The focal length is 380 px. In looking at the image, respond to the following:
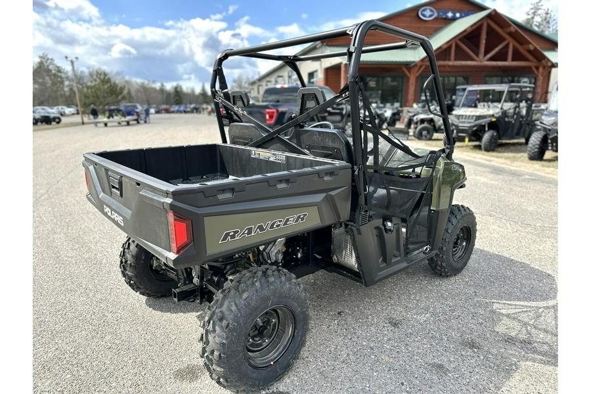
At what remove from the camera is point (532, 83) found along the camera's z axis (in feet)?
77.0

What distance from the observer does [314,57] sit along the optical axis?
3.79 m

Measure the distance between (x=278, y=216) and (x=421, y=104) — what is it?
18.0 meters

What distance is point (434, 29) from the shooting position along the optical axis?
76.5ft

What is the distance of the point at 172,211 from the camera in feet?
6.01

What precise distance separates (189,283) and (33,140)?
18.5 metres

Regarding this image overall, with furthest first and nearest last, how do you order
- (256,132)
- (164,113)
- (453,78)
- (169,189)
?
(164,113), (453,78), (256,132), (169,189)

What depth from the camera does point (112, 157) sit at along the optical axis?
3.14 meters

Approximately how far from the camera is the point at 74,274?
3.74m

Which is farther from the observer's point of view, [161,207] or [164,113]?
[164,113]

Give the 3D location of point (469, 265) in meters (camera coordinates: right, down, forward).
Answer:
(1.80, 0.71, 3.97)

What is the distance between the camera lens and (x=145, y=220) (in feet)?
6.82

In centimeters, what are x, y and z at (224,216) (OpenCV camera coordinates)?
(-37, 10, 198)

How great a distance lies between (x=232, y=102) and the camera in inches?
142

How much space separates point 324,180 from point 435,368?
140 centimetres

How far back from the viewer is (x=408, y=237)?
3367mm

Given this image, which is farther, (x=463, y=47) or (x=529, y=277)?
(x=463, y=47)

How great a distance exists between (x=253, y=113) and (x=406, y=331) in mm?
9412

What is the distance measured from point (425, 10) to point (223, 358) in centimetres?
2517

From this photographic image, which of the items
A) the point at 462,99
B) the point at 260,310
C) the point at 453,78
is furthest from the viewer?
the point at 453,78

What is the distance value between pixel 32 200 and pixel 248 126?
501 centimetres

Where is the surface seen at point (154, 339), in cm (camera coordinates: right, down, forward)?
(-101, 102, 276)

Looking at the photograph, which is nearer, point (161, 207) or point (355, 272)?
point (161, 207)
